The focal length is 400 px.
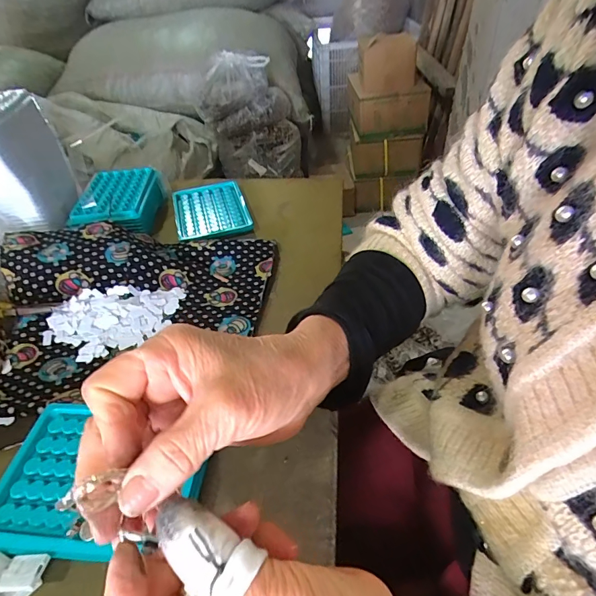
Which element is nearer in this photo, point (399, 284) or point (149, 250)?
point (399, 284)

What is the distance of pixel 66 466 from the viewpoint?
0.930 ft

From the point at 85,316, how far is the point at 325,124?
250.2 centimetres

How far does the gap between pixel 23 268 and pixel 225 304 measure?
216mm

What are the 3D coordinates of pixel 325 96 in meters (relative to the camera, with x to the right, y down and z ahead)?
(0.174, -1.253, 2.499)

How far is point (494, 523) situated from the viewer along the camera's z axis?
0.217 meters

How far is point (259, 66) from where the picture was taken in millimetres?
1531

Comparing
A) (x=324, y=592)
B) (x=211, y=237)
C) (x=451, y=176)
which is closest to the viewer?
(x=324, y=592)

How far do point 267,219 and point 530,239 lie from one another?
0.388 metres

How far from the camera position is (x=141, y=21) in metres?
1.848

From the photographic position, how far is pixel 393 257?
32.9 cm

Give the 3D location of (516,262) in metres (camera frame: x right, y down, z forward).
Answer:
(0.122, -0.020, 0.225)

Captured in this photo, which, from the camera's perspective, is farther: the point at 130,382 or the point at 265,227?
the point at 265,227

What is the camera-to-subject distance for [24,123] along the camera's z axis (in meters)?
0.487

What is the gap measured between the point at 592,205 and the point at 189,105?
195.0cm

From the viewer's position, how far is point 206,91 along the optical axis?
60.52 inches

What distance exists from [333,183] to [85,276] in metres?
0.374

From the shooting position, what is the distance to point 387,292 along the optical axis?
29.8 cm

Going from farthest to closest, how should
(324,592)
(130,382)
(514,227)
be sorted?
(514,227) → (130,382) → (324,592)

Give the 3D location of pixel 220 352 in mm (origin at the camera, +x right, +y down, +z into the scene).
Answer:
(-38, 27, 197)

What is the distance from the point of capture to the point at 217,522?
0.557ft

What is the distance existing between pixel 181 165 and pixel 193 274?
128.2 centimetres

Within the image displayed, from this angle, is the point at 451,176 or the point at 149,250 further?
the point at 149,250
